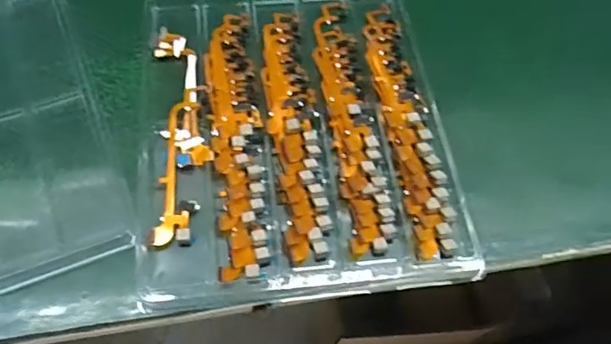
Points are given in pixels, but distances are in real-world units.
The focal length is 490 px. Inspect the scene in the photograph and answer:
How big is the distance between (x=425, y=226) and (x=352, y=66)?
0.148 m

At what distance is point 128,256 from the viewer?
12.45 inches

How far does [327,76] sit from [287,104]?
46mm

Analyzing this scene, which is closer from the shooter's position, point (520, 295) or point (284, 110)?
point (284, 110)

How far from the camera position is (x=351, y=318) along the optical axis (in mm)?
998

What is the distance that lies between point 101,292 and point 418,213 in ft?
0.705

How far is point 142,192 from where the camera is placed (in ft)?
1.100

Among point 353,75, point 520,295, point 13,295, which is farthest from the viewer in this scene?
point 520,295

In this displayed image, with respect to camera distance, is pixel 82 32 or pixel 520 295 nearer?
pixel 82 32

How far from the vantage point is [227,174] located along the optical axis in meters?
0.339

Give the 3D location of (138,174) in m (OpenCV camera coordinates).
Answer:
(-0.118, 0.002, 0.344)

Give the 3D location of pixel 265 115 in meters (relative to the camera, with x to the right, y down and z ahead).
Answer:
(-0.030, -0.042, 0.367)

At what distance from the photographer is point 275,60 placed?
397 mm

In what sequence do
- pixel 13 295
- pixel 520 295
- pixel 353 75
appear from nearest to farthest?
pixel 13 295 < pixel 353 75 < pixel 520 295

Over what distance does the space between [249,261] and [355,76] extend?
17.6 cm

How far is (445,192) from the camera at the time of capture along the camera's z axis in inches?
13.61

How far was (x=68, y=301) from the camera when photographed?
0.302 m

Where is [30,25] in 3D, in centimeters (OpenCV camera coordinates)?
(-23.3, -12.5, 41.7)

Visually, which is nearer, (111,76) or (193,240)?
(193,240)

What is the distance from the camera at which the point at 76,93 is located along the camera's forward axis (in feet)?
1.245

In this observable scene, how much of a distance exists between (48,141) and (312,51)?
8.47 inches

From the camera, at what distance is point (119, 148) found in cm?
35.6

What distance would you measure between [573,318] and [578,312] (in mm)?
12
